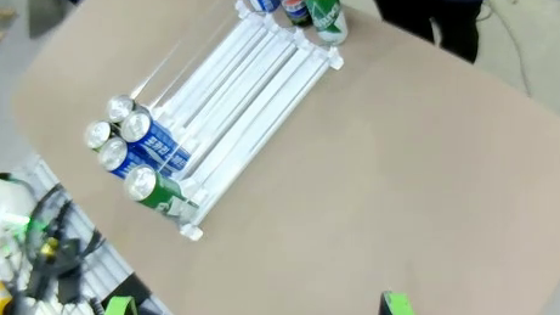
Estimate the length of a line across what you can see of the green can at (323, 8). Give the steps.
Physical size: about 4.8 cm
Edges: (310, 13), (339, 3)
Apparent size = sqrt((339 - 310)^2 + (13 - 3)^2) = 31 px
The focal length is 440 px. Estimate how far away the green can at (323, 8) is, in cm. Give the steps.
Depth = focal length * physical size / apparent size = 440 * 4.8 / 31 = 68.1 cm
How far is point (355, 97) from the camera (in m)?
0.689
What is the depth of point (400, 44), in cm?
69.4
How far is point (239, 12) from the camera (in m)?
0.813
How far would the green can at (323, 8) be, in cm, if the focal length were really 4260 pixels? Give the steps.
Depth = focal length * physical size / apparent size = 4260 * 4.8 / 31 = 659.6 cm
